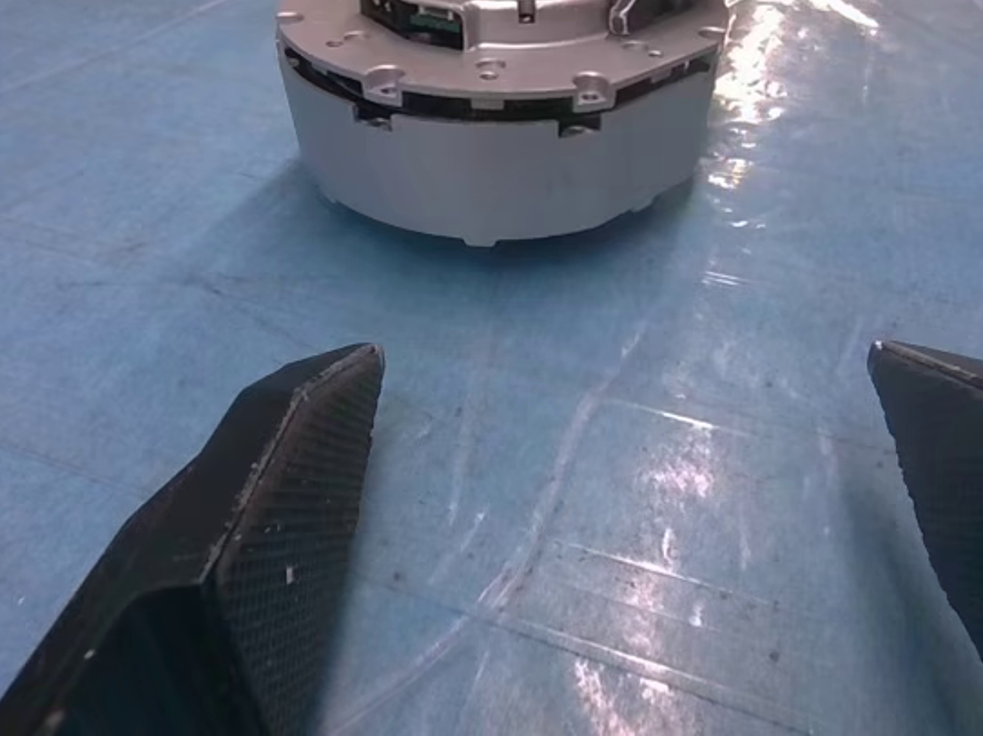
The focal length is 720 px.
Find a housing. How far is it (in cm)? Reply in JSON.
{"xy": [496, 158], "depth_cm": 12.3}
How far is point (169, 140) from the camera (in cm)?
18.2
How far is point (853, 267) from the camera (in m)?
0.151
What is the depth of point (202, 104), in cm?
19.6
